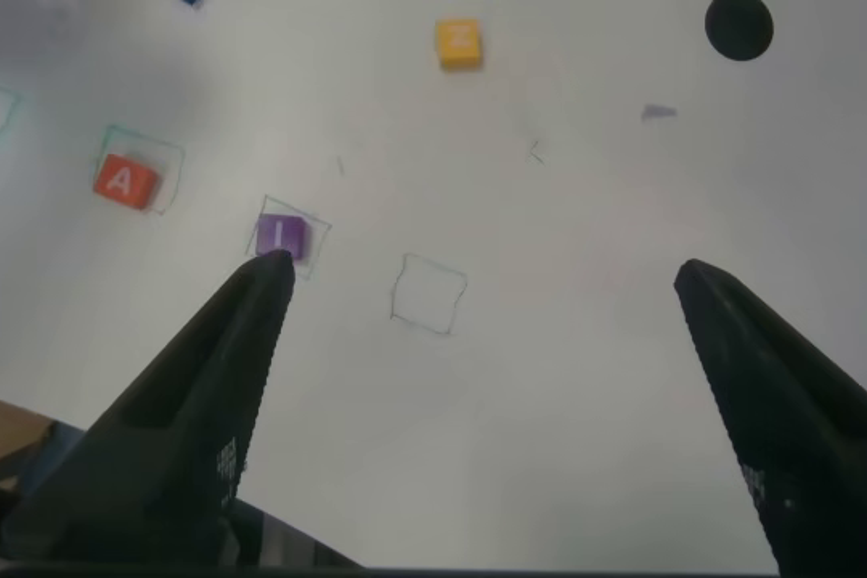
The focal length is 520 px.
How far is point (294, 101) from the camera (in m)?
0.388
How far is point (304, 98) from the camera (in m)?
0.388
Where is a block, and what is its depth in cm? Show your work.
Pixel: (459, 50)
Endpoints: (437, 46), (480, 42)
Span in pixels = sqrt((480 - 437)^2 + (46 - 42)^2) = 43 px
Actual span ≈ 3.2 cm
Distance = focal length * actual span / span in pixels = 520 * 3.2 / 43 = 38.7 cm
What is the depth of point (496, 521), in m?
0.385
